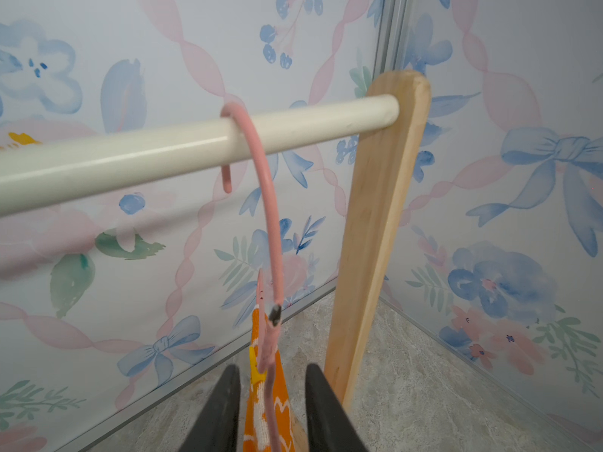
To measure how far the post seen at (387, 151) is from the gripper, holding the tape's zero end at the post seen at (387, 151), which way would the tape run as seen from the camera, right or left?
Left.

Seen from the camera, would moving rightward make the gripper's sideways miss of the post seen at (387, 151) worse?
No.

